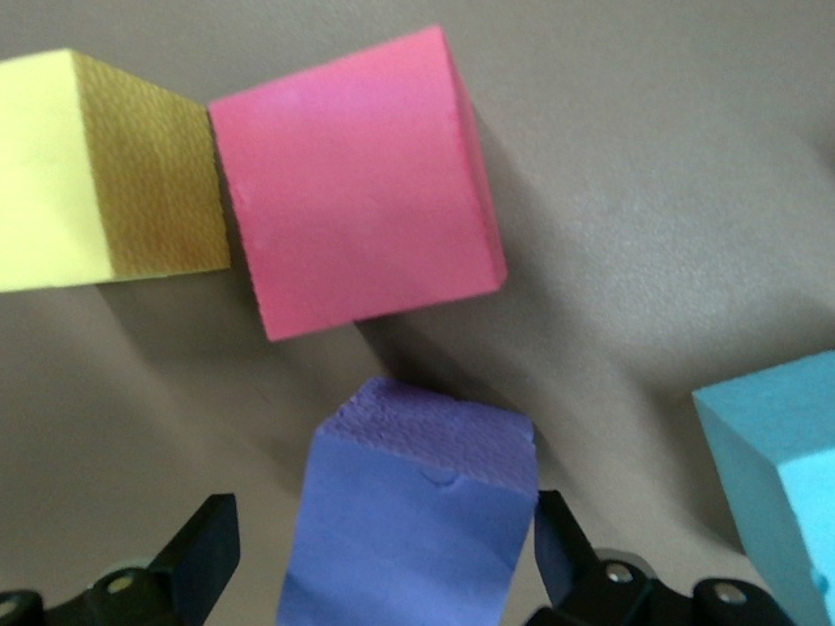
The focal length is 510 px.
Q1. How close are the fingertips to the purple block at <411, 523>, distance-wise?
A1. ~4.6 cm.

